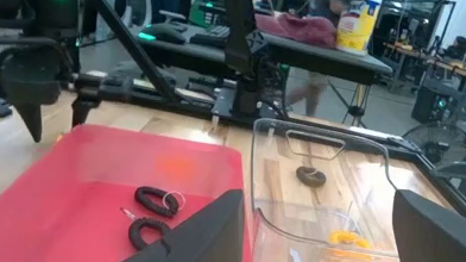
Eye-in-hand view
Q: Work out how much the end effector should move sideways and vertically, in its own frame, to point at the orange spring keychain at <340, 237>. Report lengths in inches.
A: Right by 2.0 in; down by 8.3 in.
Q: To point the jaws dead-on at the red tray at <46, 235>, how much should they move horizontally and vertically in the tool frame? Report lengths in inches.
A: Left by 9.1 in; down by 5.8 in.
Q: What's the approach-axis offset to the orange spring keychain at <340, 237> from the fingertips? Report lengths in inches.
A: ~11.4 in.
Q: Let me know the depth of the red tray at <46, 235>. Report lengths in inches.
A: ~13.8 in.
